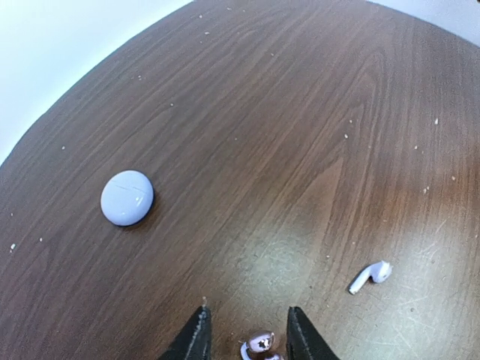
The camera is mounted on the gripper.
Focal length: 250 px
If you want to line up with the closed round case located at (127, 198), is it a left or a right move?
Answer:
Left.
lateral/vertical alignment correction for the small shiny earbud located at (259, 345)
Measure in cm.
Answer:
0.7 cm to the right and 6.9 cm down.
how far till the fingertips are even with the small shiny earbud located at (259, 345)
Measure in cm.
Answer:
~2.7 cm.
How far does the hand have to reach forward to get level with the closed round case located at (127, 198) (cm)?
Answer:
~10.6 cm.
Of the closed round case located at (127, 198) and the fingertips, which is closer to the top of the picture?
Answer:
The closed round case located at (127, 198).
